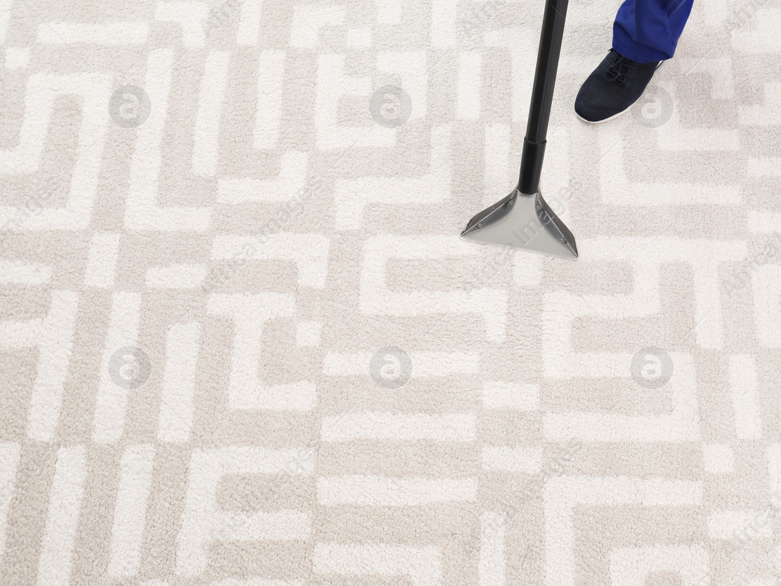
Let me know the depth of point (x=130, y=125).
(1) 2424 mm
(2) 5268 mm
(1)
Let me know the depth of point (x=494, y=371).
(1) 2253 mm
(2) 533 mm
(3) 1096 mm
(1)
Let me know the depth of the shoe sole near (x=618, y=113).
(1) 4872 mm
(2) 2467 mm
(2)
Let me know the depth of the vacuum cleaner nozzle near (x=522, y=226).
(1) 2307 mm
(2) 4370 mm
(1)
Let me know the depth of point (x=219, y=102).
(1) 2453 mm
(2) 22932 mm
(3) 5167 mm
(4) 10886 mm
(1)
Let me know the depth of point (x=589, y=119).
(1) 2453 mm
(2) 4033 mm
(1)
